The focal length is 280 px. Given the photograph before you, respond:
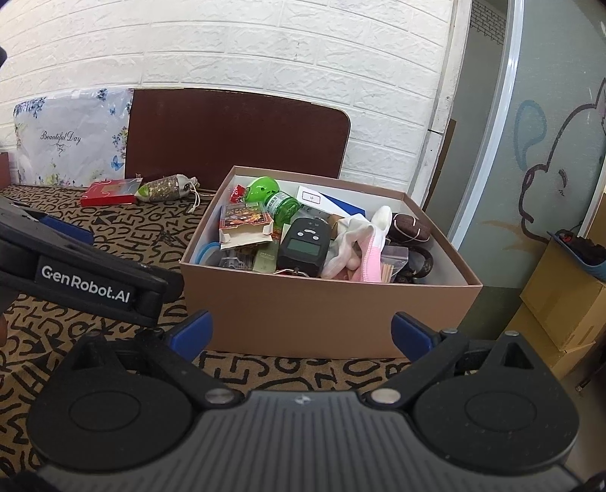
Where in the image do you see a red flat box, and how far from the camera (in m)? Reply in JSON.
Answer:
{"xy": [110, 187], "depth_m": 0.513}

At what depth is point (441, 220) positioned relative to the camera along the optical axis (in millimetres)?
1635

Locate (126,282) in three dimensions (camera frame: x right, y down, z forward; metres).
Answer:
(-0.061, 0.013, 0.084)

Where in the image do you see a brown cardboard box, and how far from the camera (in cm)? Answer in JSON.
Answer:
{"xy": [326, 314], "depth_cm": 25.2}

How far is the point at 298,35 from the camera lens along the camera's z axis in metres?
0.484

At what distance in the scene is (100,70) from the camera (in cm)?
45.2

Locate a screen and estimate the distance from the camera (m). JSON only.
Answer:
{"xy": [303, 248], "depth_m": 0.294}

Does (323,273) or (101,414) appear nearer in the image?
(101,414)

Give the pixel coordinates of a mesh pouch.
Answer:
(165, 187)

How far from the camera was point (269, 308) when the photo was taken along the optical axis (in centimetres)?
24.5

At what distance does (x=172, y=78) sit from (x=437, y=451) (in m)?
0.699

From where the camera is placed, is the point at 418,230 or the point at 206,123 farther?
the point at 206,123

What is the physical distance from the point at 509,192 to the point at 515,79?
0.346m

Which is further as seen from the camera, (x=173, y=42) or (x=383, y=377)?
(x=173, y=42)

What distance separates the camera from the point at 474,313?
3.073 feet

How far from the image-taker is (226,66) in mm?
507

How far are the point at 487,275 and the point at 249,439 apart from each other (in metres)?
1.031

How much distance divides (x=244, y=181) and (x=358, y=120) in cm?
32.3

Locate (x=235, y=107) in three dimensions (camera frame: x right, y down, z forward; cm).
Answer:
(-13.8, -28.7, 52.2)

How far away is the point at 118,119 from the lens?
1.635ft

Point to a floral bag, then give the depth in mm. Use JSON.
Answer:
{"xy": [72, 140], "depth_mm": 504}

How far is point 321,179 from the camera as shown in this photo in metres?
0.457
